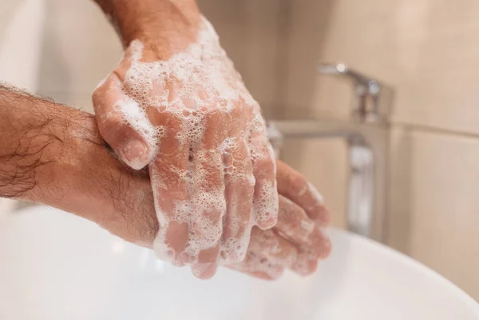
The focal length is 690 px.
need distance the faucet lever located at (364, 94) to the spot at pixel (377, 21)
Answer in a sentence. The estimated distance from the spot at pixel (377, 21) to the faucet lever located at (364, 94) is 7.7 cm.
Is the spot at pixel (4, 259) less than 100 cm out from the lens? yes
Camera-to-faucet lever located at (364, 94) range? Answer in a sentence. Relative to the camera, the faucet lever located at (364, 94) sits at a depth of 62.3 cm.
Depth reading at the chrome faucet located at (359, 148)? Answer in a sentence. In camera coordinates, the chrome faucet located at (359, 148) has a depth of 62.4 cm.
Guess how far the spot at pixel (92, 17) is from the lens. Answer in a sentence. From the lens, the spot at pixel (92, 17) is about 78.9 cm away.
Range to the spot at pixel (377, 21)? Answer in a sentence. Measured from the camera, the spot at pixel (377, 21) is 64.9 cm away.
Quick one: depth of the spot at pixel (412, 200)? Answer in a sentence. In this image, the depth of the spot at pixel (412, 200) is roughly 60.8 cm.
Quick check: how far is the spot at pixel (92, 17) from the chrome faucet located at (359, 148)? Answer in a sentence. The distance from the spot at pixel (92, 17) to the chrome faucet located at (359, 148) is 35.5 cm.
